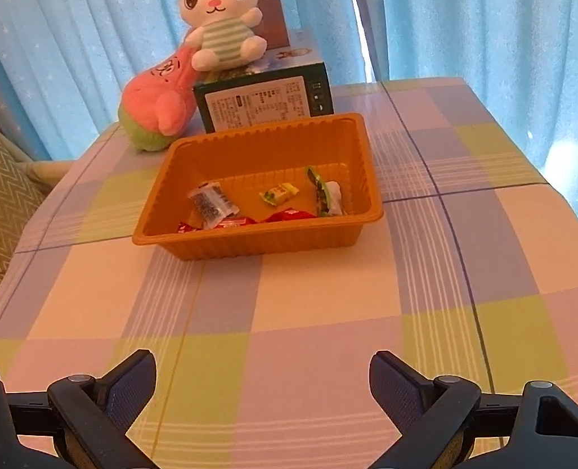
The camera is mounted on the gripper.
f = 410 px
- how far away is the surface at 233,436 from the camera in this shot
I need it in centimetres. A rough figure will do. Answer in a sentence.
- The surface at 233,436 appears at a camera distance of 32 centimeters.
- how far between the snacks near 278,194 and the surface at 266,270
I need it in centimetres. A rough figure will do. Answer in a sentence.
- Measured point to point, the snacks near 278,194 and the surface at 266,270 are 12 centimeters apart.
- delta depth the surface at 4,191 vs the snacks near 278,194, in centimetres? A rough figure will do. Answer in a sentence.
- The surface at 4,191 is more remote from the camera than the snacks near 278,194 by 56 centimeters.
